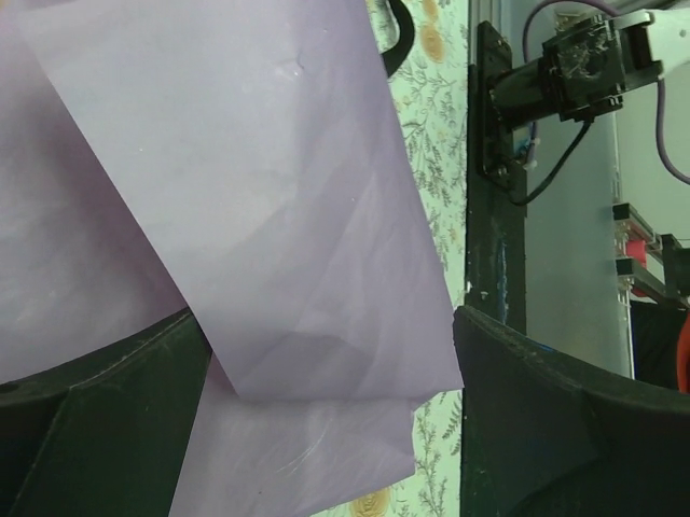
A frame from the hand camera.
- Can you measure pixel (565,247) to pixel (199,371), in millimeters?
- Approximately 598mm.
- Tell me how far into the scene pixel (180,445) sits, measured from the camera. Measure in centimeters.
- Somewhere near 11.7cm.
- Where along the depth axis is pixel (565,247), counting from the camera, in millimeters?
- Around 600mm.
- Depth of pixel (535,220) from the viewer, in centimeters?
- 53.7cm from the camera.
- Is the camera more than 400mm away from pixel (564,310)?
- Yes
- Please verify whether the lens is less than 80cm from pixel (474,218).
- Yes
